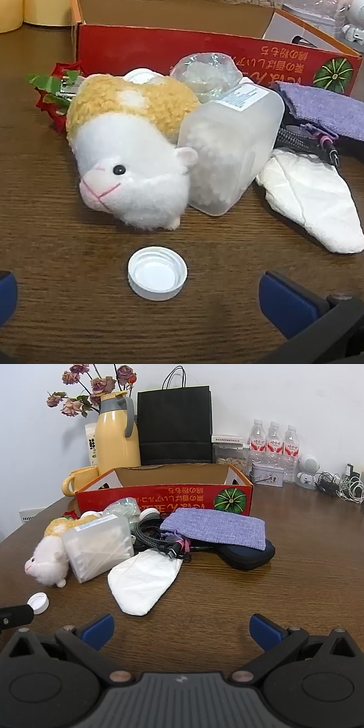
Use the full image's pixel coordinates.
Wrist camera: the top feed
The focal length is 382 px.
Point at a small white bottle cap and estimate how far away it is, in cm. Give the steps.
Position in the image: (158, 274)
Edges: (127, 274), (188, 274)
Span in the image = 188 - 127 = 61 px
True span ≈ 3.1 cm
Depth = focal length * true span / span in the image = 382 * 3.1 / 61 = 19.4 cm
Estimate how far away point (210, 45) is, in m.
0.340
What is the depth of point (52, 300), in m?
0.178
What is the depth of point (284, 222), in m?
0.240
